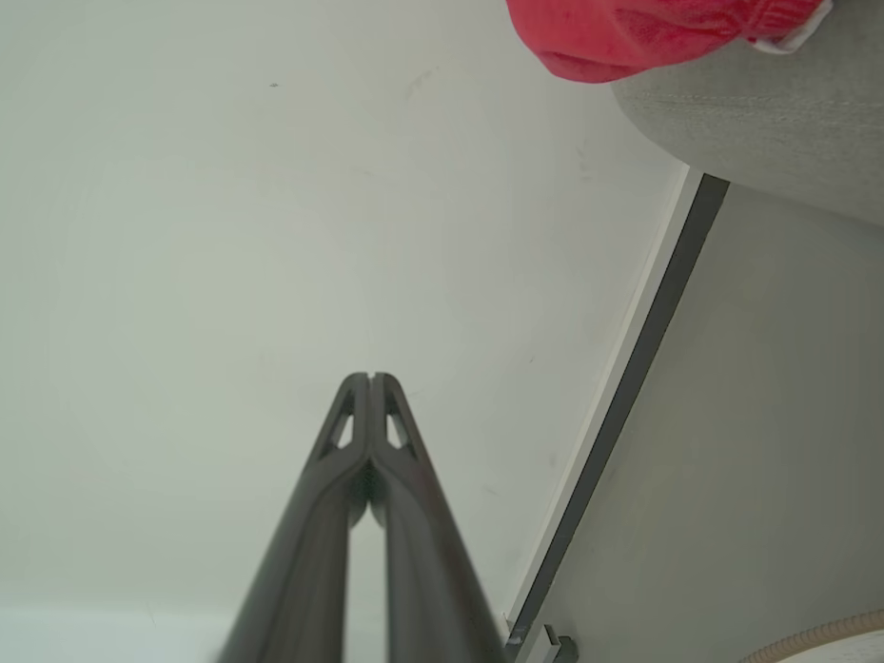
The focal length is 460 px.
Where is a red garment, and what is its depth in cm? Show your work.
Position in the image: (603, 27)
Opposite edges: (517, 30), (793, 30)
Size in pixels = 793 - 517 = 276 px
Physical size ≈ 11.3 cm
Distance from the camera = focal length · physical size / size in pixels = 460 · 11.3 / 276 = 18.8 cm
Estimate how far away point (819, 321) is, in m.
0.477
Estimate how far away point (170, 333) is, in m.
0.673
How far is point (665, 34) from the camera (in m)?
0.165
